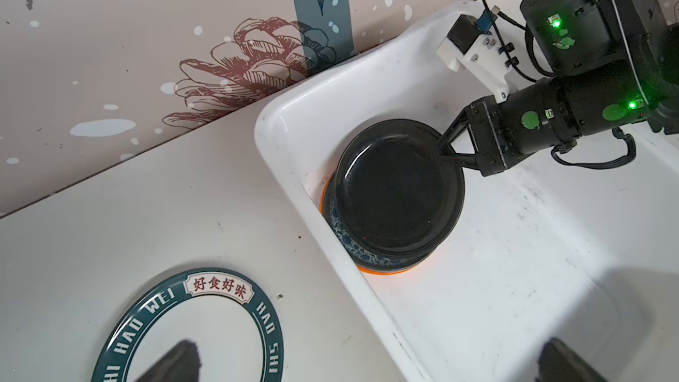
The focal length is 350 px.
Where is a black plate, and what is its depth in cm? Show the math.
Location: (395, 190)
Edges: (357, 135), (430, 253)
Apparent size = √((430 - 357)² + (253 - 135)²) = 139 px
Real size ≈ 16.2 cm
Distance = focal length · real size / apparent size = 350 · 16.2 / 139 = 40.8 cm
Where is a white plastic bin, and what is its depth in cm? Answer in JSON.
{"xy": [630, 261], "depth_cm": 39.7}
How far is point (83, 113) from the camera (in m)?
0.414
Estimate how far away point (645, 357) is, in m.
0.368
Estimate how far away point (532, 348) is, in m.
0.371
